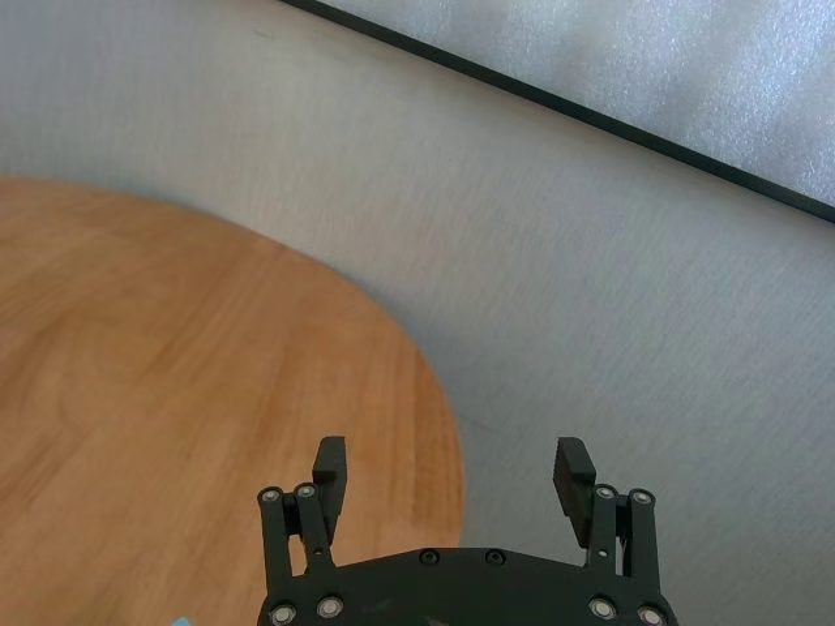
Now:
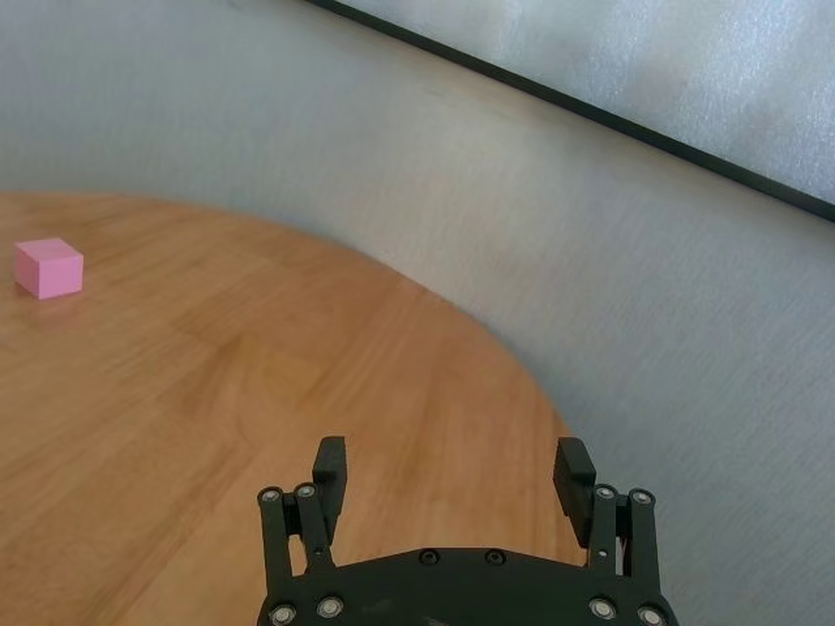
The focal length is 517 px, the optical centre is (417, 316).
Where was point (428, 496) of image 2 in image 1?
[283, 453]
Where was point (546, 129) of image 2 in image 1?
[381, 69]
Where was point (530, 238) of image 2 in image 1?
[380, 183]
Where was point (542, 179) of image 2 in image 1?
[384, 122]
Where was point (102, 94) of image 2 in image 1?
out of view
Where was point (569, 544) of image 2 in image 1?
[428, 475]
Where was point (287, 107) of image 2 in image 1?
[100, 56]
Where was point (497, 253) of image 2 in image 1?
[350, 202]
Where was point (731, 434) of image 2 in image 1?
[581, 352]
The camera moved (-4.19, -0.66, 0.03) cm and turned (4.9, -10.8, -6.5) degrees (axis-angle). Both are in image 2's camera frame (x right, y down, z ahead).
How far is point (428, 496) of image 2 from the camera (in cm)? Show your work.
In image 1: (283, 453)
Lens distortion: small
Corrected for the turn = (283, 453) rotated by (-4.9, 10.8, 6.5) degrees = (364, 485)
Disparity in x = 364 − 428 = -64 px
Pixels from centre = 364 − 417 = -53 px
Depth = (focal length × move right − pixels from centre × move ahead) ÷ disparity = (517 × (-4.19) − (-53) × 0.03) ÷ (-64) = (-2166.23 − (-1.59)) ÷ (-64) = -2164.64 ÷ (-64) = 33.8 cm
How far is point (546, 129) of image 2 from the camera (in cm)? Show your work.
In image 1: (381, 69)
Lens distortion: small
Corrected for the turn = (381, 69) rotated by (-4.9, 10.8, 6.5) degrees = (503, 122)
Disparity in x = 503 − 546 = -43 px
Pixels from centre = 503 − 417 = 86 px
Depth = (focal length × move right − pixels from centre × move ahead) ÷ disparity = (517 × (-4.19) − 86 × 0.03) ÷ (-43) = (-2166.23 − 2.58) ÷ (-43) = -2168.81 ÷ (-43) = 50.4 cm
